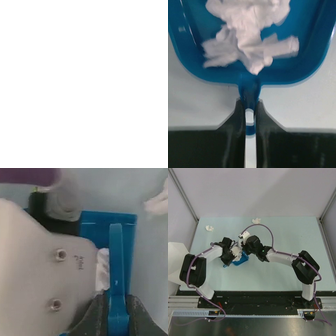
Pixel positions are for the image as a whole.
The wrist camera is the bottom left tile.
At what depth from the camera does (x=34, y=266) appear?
0.123 meters

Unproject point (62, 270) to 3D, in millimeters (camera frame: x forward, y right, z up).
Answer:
(129, -8, -8)

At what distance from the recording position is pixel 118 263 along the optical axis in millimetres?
132

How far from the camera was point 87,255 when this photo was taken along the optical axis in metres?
0.135

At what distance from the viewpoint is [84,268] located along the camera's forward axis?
5.31 inches

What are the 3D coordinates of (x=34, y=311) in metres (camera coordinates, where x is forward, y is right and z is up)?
(0.124, -0.019, -0.023)

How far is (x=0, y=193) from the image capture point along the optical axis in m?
0.295

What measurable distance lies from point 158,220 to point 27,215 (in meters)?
0.167

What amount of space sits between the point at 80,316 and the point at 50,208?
48 mm

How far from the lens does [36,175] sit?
0.367 ft

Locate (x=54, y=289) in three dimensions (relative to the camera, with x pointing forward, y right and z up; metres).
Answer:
(0.128, -0.011, -0.015)

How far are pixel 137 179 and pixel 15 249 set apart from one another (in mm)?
185

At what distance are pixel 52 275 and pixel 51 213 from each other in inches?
0.97

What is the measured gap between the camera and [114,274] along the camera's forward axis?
131 mm

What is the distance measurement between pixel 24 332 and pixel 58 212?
4.8 cm

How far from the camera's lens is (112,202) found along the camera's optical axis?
0.277 metres

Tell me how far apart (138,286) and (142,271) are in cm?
1.3

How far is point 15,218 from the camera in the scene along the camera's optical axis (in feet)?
0.401
